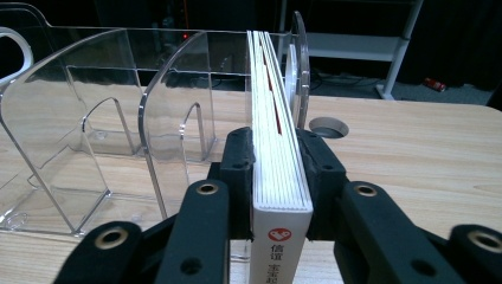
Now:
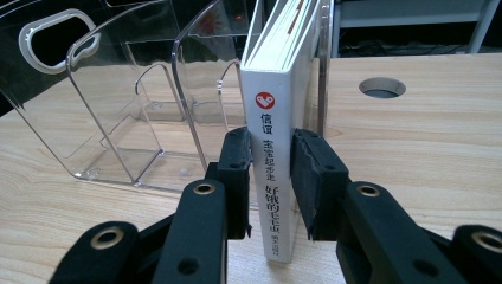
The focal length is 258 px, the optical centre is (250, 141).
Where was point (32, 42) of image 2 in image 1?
out of view
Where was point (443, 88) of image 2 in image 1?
[378, 131]
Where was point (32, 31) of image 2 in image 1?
out of view
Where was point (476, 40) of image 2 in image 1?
[391, 77]
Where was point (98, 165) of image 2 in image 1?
[25, 209]
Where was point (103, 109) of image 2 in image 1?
[43, 155]
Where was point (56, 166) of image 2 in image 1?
out of view
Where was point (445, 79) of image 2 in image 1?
[379, 123]
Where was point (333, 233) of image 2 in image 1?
on the gripper
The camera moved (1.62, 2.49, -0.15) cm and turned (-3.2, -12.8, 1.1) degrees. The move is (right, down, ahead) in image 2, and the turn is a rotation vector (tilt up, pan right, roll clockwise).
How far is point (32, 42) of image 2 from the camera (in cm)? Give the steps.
Match in image 1: out of view, so can't triangulate
Depth ≈ 21.0 cm
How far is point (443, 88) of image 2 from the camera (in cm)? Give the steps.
Match in image 1: (378, 131)
Lens distortion: small
With the camera's turn undone = (378, 131) rotated by (3.2, 12.8, -1.1) degrees = (461, 110)
Shift in y = 110 − 88 = 22 px
Pixels from centre = 110 − 141 = -31 px
Depth = (focal length × move down − pixels from centre × move ahead) ÷ shift = (258 × 2.49 − (-31) × (-0.15)) ÷ 22 = (642.42 − 4.65) ÷ 22 = 637.77 ÷ 22 = 29.0 cm
